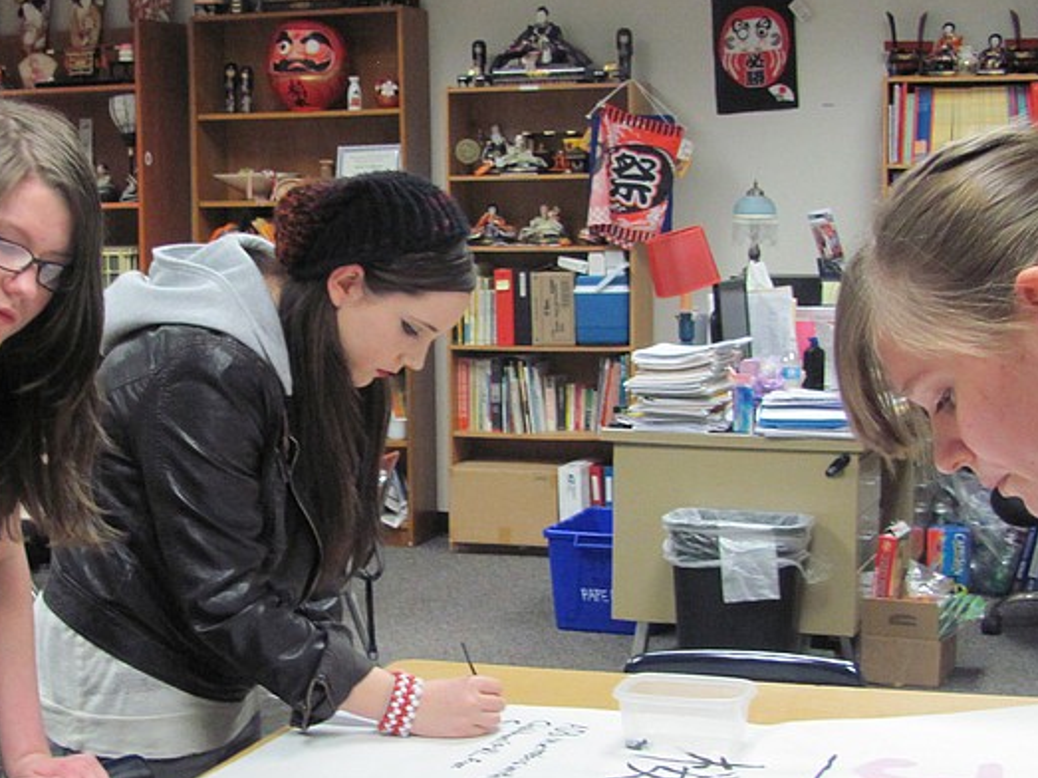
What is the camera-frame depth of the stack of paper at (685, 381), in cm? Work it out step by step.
Edge pixels: (624, 386), (734, 386)
Physical span parallel to the image plane: about 32.9 cm
Apparent span = 734 - 624 = 110 px
Focal length: about 1690 px
Depth = focal length * physical span / apparent span = 1690 * 32.9 / 110 = 505.5 cm
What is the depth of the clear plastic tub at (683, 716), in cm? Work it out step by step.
Edge pixels: (613, 694), (750, 706)
Physical span parallel to the image plane: about 16.6 cm
Apparent span = sqrt((750 - 613)^2 + (706 - 694)^2) = 138 px
Depth = focal length * physical span / apparent span = 1690 * 16.6 / 138 = 203.3 cm
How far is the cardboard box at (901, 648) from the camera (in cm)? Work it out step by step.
Edge pixels: (857, 643), (957, 643)
Physical span parallel to the image plane: about 28.6 cm
Apparent span = 957 - 857 = 100 px
Depth = focal length * physical span / apparent span = 1690 * 28.6 / 100 = 483.3 cm
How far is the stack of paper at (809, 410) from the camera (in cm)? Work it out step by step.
Edge pixels: (756, 412), (846, 414)
Physical span parallel to the image plane: about 26.2 cm
Apparent span = sqrt((846 - 756)^2 + (414 - 412)^2) = 90 px
Depth = focal length * physical span / apparent span = 1690 * 26.2 / 90 = 492.0 cm
